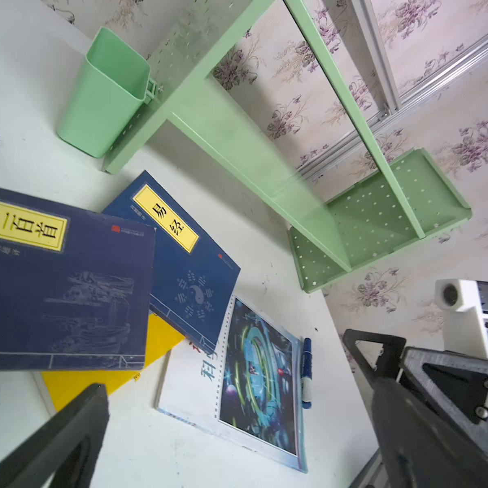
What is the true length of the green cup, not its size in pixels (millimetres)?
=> Approximately 129mm.
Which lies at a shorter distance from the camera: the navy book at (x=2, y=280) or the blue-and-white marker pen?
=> The navy book.
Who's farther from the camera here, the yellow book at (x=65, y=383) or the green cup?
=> The green cup.
